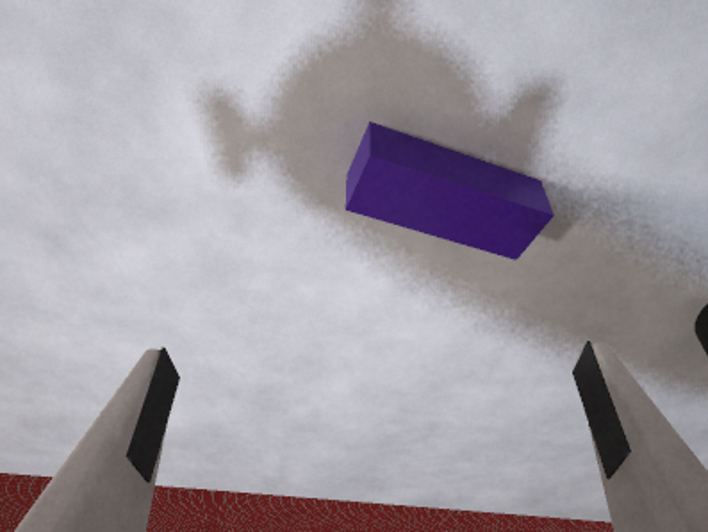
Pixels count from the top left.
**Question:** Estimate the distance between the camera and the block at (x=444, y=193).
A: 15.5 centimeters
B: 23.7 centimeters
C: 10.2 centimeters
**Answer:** B

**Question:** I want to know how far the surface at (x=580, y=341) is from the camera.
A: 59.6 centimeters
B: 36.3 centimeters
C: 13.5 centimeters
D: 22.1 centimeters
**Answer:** B

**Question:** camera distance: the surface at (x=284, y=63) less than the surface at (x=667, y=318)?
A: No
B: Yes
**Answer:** B

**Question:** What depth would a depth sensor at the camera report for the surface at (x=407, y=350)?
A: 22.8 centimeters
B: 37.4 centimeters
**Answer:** B

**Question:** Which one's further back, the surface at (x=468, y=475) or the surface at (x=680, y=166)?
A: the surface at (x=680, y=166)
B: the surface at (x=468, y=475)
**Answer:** B

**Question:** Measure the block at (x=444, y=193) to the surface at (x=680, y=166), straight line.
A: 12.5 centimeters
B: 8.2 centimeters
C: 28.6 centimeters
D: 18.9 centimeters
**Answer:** A

